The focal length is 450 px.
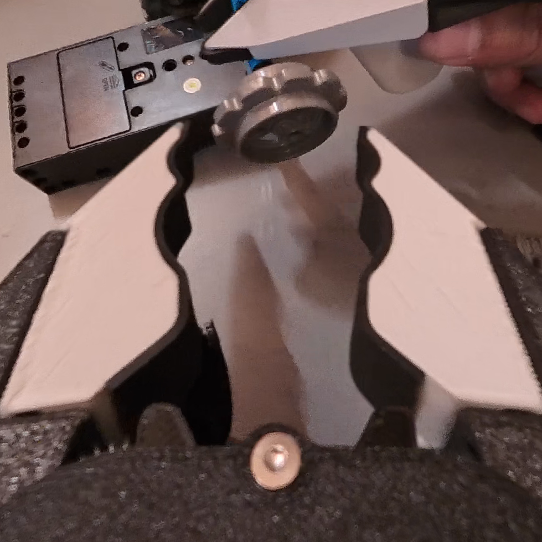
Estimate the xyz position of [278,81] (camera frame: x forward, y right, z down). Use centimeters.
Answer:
(10.8, 0.2, -5.0)

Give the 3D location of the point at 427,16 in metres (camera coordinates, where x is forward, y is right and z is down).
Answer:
(0.098, 0.039, -0.063)

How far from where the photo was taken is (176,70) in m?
0.172

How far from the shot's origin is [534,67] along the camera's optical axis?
154 millimetres

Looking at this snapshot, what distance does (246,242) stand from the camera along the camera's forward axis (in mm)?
185

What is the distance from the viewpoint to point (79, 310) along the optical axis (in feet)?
0.256

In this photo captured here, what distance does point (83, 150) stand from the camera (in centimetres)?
16.7

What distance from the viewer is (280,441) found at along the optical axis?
6.5 cm

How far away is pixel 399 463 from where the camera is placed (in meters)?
0.057

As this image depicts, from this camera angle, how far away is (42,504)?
0.055 metres

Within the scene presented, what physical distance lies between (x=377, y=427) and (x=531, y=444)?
0.064 feet

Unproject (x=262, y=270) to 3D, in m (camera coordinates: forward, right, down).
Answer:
(0.181, -0.003, -0.003)

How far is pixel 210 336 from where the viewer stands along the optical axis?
174 millimetres
